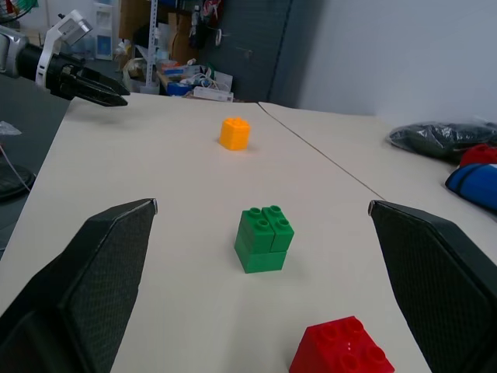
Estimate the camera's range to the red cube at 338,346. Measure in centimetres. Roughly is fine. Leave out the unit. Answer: 15
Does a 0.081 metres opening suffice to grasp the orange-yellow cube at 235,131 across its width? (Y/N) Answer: Y.
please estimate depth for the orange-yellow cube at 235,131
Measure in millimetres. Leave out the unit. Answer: 436
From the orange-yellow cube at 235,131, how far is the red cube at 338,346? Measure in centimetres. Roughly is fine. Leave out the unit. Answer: 33
